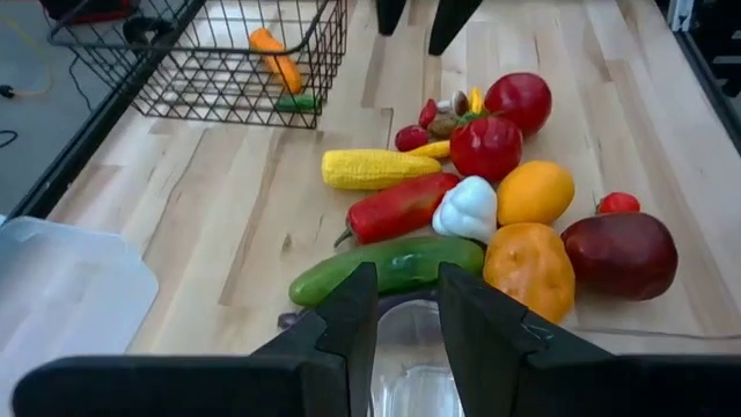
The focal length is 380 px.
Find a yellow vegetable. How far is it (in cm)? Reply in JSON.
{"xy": [536, 187], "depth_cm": 31.7}
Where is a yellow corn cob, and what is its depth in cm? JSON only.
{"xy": [356, 168], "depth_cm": 36.6}
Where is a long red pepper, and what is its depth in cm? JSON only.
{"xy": [395, 212], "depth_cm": 34.0}
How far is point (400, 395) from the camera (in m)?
0.280
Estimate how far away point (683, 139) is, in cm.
39.9
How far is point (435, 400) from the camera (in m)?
0.277
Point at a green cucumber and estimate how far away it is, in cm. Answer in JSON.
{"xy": [408, 258], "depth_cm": 30.4}
